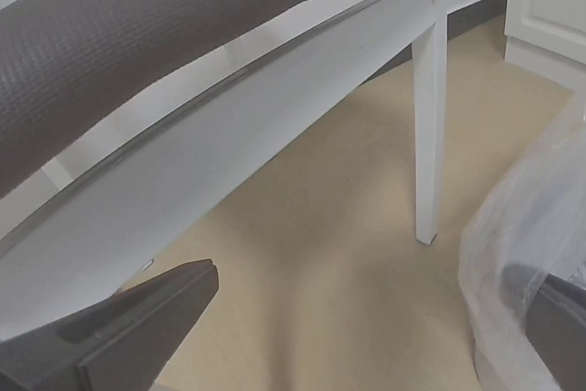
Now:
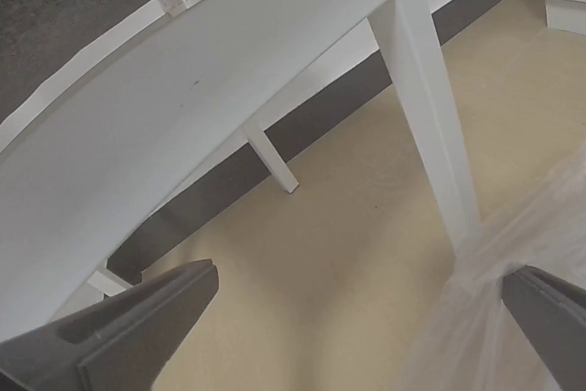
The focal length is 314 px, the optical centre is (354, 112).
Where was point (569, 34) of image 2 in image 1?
[521, 69]
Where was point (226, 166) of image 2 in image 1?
hidden
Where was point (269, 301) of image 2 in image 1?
[246, 249]
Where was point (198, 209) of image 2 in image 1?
hidden
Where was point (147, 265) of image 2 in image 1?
hidden
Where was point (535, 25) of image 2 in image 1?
[495, 56]
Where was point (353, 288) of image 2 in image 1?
[325, 242]
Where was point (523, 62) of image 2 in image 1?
[480, 85]
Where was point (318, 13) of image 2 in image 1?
[405, 26]
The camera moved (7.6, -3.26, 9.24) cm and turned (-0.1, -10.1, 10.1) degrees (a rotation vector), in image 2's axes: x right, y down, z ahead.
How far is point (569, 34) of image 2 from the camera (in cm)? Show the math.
Same point in image 1: (521, 69)
Lens distortion: too large to triangulate
Depth by eye ~ 62.0 cm
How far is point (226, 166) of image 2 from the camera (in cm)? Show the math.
Same point in image 1: hidden, so can't triangulate
Depth by eye ~ 58.8 cm
